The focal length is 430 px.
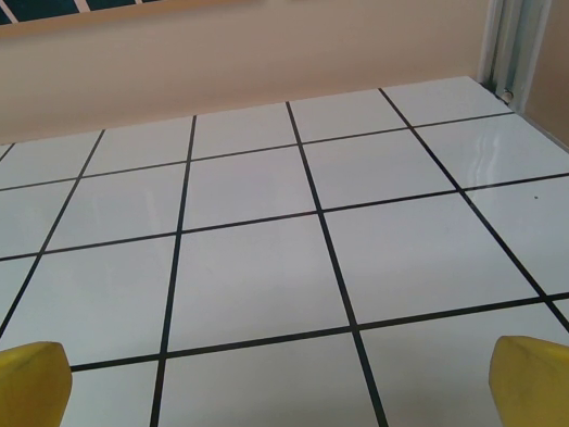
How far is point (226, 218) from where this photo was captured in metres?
0.307

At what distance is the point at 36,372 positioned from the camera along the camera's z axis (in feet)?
0.267

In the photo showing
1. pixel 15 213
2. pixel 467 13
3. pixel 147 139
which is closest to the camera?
pixel 15 213

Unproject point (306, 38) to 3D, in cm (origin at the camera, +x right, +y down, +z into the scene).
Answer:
(2.4, -18.7, 45.4)

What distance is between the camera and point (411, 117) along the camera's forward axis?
401 mm

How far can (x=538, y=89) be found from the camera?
1.485ft

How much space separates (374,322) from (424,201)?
111 millimetres

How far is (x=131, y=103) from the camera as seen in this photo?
47.0cm

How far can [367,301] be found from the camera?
0.236 meters

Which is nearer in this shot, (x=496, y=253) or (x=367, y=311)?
(x=367, y=311)

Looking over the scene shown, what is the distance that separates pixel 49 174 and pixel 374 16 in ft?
1.186

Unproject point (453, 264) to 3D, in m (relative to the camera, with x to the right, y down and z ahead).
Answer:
(0.097, 0.029, 0.251)

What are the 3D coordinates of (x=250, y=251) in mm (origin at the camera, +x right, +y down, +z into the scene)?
(-22, 24, 277)

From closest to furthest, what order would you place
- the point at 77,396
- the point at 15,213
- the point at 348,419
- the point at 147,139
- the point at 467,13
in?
the point at 348,419 → the point at 77,396 → the point at 15,213 → the point at 147,139 → the point at 467,13

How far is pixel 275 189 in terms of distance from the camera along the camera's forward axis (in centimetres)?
33.0

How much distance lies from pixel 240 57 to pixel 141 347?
0.335 m

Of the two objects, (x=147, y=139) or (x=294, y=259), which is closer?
(x=294, y=259)

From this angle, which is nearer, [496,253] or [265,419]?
[265,419]

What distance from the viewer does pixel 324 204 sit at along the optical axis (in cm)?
30.8

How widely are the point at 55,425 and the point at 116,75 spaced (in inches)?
17.03

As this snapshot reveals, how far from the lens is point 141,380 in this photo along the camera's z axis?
21.0cm

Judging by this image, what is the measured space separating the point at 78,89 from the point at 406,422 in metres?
0.448

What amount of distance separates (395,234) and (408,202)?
0.116 ft
